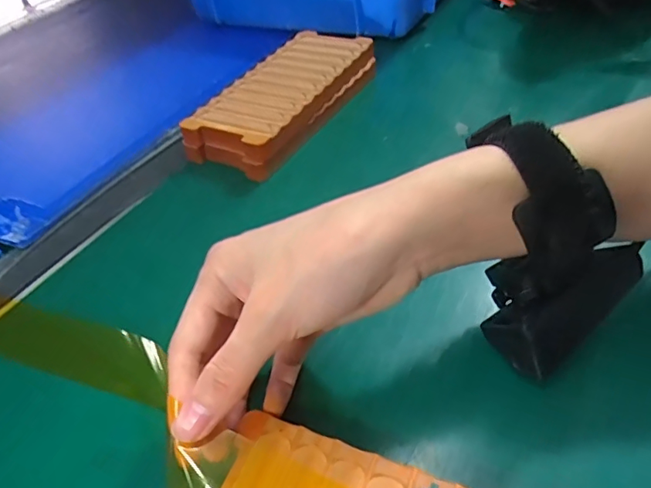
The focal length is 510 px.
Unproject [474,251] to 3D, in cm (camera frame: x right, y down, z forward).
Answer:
(5.7, 0.3, 19.5)

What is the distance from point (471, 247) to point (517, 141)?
0.138 ft

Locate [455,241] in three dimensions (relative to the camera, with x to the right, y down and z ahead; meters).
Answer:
(0.048, -0.001, 0.187)

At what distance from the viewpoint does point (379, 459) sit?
0.193 meters

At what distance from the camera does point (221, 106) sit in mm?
381

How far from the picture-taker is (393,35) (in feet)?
1.636

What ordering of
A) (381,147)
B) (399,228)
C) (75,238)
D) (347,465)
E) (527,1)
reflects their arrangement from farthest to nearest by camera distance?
(527,1)
(381,147)
(75,238)
(347,465)
(399,228)

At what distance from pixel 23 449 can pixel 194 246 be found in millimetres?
142

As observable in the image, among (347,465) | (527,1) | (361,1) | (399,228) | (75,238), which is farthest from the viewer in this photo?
(527,1)

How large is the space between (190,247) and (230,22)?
35.1cm

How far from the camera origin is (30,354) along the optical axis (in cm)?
26.1

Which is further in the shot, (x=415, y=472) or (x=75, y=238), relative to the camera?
(x=75, y=238)

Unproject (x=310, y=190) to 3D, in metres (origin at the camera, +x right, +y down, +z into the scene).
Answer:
(-0.011, -0.038, 0.361)

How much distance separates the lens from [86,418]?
0.774ft

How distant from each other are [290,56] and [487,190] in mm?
306

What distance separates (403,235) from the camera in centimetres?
17.4

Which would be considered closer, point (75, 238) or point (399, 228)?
point (399, 228)

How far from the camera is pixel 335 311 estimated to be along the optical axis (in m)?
0.175

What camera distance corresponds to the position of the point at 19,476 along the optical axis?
21.9cm

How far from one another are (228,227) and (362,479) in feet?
0.634

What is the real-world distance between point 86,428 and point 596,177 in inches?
9.36

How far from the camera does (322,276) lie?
169 millimetres
